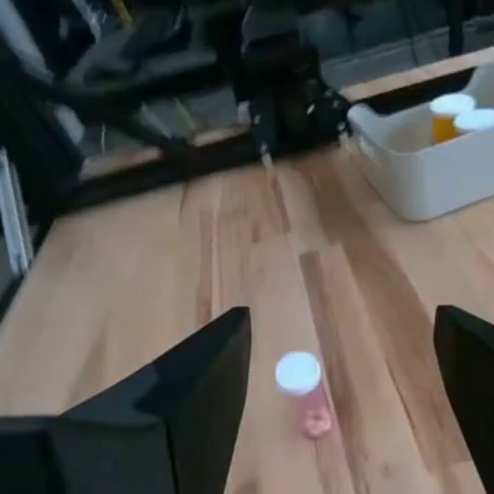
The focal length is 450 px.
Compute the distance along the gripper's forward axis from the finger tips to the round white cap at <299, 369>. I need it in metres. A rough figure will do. approx. 0.12 metres
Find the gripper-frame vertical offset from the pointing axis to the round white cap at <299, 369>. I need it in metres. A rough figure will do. down by 0.10 metres
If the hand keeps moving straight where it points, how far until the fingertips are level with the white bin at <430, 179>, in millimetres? approx. 297 millimetres
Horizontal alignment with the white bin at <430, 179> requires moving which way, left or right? right
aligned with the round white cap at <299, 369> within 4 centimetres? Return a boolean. false
